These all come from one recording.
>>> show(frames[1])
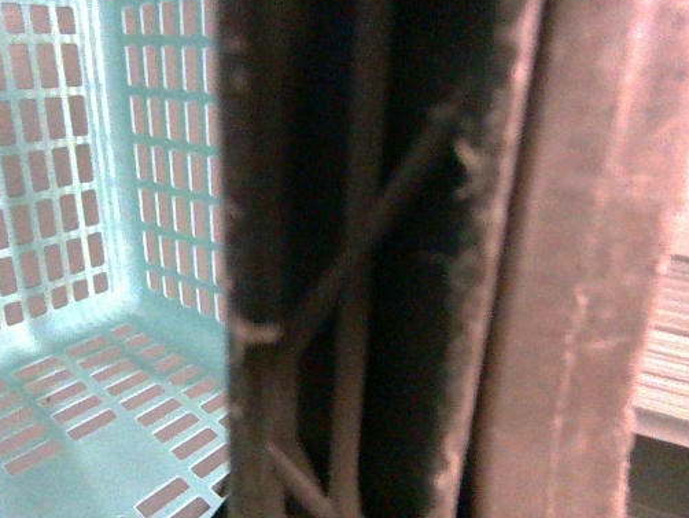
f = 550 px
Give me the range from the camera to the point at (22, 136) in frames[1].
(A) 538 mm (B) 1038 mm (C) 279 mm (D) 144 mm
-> C
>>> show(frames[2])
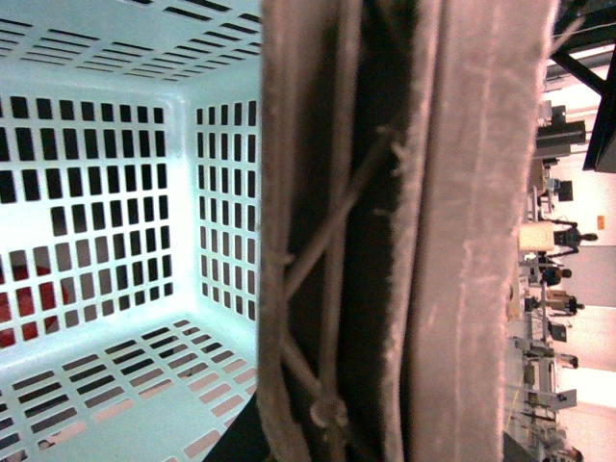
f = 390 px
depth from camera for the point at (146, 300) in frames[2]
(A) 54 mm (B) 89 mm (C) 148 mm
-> B
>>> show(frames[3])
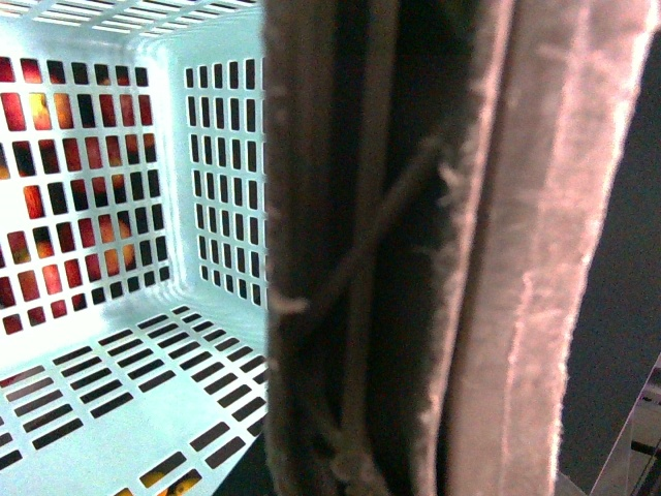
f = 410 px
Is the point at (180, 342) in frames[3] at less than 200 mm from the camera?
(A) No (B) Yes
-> A
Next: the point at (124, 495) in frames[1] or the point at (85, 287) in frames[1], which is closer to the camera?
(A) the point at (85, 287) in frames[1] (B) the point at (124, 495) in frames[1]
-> B
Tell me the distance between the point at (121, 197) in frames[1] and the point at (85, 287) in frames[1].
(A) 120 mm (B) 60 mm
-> B
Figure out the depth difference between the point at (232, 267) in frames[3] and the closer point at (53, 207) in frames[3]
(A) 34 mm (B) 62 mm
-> B
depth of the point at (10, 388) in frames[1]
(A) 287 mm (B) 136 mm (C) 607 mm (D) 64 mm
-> A
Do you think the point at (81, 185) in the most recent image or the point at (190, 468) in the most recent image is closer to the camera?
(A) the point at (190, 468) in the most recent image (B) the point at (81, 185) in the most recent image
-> A
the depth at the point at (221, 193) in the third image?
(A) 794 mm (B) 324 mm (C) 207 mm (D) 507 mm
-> B
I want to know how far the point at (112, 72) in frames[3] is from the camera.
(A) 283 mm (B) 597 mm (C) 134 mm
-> A
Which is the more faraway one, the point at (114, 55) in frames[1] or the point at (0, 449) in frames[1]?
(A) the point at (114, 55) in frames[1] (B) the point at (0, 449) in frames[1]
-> A
